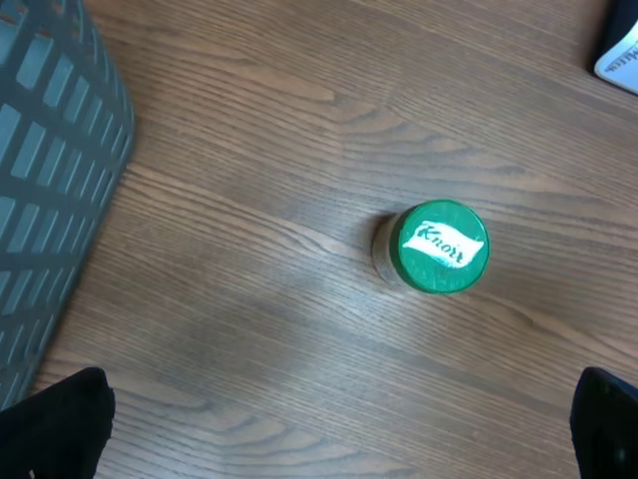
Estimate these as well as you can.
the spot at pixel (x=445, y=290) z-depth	295 millimetres.
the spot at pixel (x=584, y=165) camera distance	401 millimetres.
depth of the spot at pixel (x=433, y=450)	369 millimetres.
